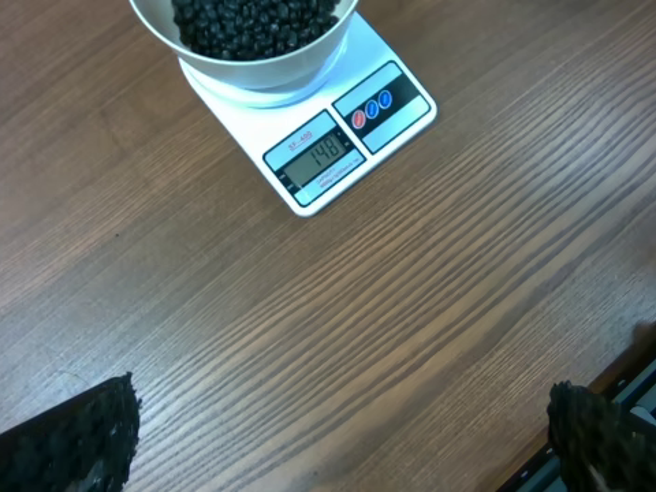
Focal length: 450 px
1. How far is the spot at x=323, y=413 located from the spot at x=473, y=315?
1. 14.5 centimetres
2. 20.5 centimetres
1
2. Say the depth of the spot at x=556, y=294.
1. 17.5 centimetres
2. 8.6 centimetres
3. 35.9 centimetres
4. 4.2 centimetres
3
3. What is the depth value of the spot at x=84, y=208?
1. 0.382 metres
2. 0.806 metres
1
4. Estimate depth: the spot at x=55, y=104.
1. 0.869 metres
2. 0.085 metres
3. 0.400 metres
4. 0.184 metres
3
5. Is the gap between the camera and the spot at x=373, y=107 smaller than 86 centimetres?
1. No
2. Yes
2
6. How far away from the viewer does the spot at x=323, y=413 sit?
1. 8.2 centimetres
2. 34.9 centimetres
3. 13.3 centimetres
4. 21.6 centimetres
2
